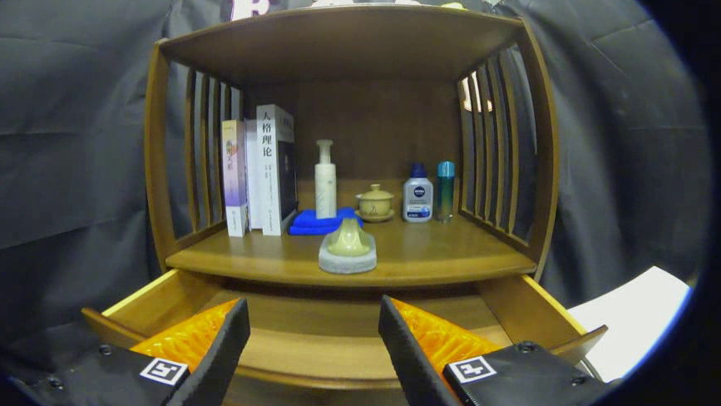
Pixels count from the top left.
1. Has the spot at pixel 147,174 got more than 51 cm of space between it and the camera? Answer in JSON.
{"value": false}
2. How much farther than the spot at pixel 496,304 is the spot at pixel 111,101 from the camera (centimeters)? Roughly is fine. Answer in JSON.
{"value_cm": 21}
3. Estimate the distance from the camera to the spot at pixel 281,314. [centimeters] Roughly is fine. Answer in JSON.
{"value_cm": 38}
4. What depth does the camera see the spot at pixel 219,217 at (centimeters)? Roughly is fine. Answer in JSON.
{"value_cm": 50}
